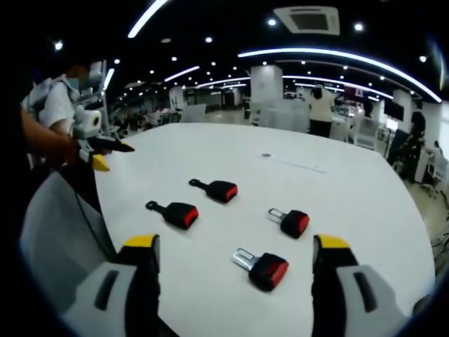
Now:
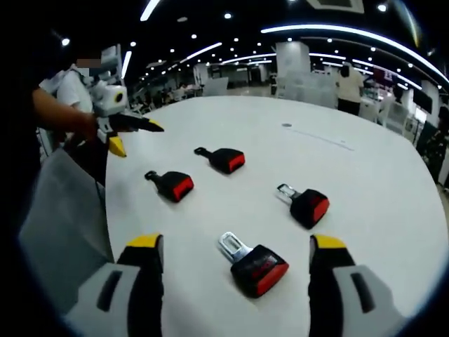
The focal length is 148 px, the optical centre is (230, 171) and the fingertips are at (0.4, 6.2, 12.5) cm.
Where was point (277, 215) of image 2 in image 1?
[270, 231]
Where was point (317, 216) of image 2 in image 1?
[301, 229]
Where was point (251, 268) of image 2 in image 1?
[264, 269]
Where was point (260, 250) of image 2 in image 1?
[267, 256]
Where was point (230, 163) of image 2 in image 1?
[227, 194]
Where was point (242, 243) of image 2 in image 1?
[252, 254]
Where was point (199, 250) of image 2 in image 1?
[217, 265]
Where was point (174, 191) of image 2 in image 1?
[185, 221]
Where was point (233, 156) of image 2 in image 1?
[228, 188]
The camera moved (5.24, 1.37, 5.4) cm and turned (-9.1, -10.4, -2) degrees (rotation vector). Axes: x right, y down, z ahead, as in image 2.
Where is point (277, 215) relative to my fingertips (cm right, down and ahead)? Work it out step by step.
Same point in image 1: (270, 231)
Lens distortion: too large to triangulate
Estimated depth ≈ 20.2 cm
Right of the camera ≈ 6.8 cm
Down from the camera ≈ 6.3 cm
Offset = (right, down, depth) - fingertips = (6.8, 6.3, 20.2) - (0.4, 6.2, 12.5) = (6.4, 0.1, 7.7) cm
Between the fingers? no
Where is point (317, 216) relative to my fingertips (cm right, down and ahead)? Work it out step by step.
Same point in image 1: (301, 229)
Lens distortion: noticeable, but triangulation still works here
Without the rotation = (301, 229) rotated by (9.1, 10.4, 2) degrees = (331, 211)
Parallax in x = 331 - 317 = 14 px
Pixels from centre = 331 - 230 = 101 px
Depth = (focal length × move right - pixels from centre × move ahead) / parallax = (148 × 5.24 - 101 × 5.4) / 14 = (775.52 - 545.4) / 14 = 230.12 / 14 = 16.4 cm
Right of the camera ≈ 11.3 cm
Down from the camera ≈ 5.9 cm
Offset = (right, down, depth) - fingertips = (11.3, 5.9, 16.4) - (0.4, 6.2, 12.5) = (10.9, -0.3, 3.9) cm
Between the fingers? no
